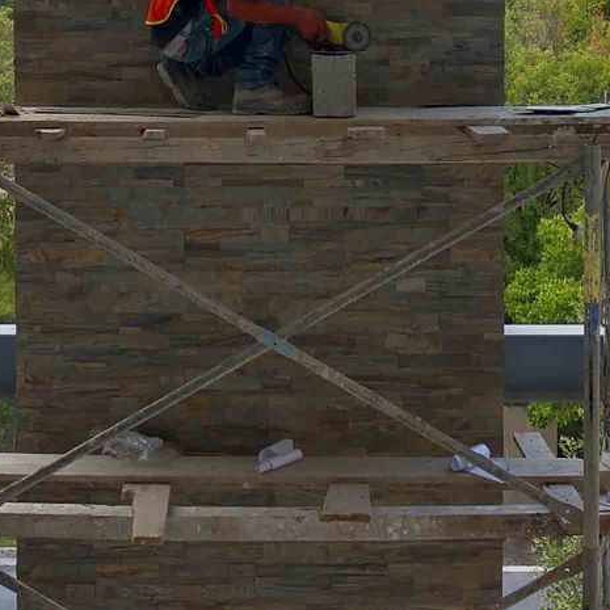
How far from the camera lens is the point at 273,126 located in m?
5.38

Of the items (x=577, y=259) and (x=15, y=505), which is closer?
(x=15, y=505)

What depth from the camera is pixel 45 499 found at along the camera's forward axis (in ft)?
20.1

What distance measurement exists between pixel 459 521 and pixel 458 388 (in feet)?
2.29

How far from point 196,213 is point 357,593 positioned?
162cm

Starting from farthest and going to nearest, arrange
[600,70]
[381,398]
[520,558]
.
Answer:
1. [600,70]
2. [520,558]
3. [381,398]

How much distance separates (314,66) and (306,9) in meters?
0.26

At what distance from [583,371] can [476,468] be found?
2.20 ft

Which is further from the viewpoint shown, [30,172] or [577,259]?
[577,259]

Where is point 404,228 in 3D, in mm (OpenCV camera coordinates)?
(379, -290, 6067)

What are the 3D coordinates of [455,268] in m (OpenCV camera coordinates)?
(0.58, -0.14, 6.10)

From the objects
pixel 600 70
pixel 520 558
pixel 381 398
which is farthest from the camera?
pixel 600 70

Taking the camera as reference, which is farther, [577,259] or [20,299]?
[577,259]

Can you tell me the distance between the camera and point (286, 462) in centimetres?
594

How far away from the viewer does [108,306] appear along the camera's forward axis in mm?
6081

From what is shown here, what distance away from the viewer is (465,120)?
5.33 metres

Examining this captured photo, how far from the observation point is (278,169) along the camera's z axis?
601 cm

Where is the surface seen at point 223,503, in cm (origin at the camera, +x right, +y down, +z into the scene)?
(-32, 77, 618)

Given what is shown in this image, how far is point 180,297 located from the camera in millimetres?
6072

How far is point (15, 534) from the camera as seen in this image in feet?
18.4

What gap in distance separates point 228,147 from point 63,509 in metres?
1.45

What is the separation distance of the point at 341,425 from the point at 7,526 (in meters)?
1.36

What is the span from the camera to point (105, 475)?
18.8 feet
